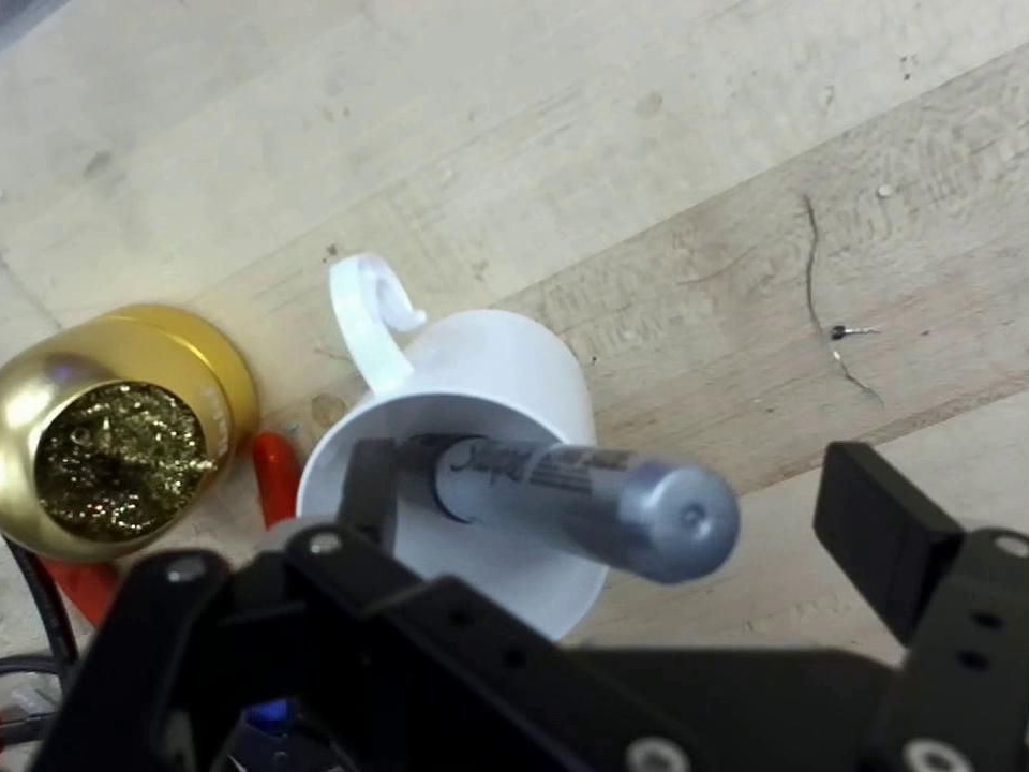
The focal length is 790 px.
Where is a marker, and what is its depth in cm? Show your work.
Location: (565, 494)
Edge pixels: (573, 554), (597, 447)
Size in the image = sqrt((597 - 573)**2 + (554 - 447)**2) = 110 px
Physical size ~ 1.9 cm
Depth = focal length * physical size / size in the image = 790 * 1.9 / 110 = 13.6 cm
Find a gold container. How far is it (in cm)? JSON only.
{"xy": [115, 462], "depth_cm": 21.4}
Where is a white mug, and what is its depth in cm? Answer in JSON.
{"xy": [501, 366], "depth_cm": 19.6}
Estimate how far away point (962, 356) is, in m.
0.236
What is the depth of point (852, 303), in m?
0.234
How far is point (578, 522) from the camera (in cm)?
13.6
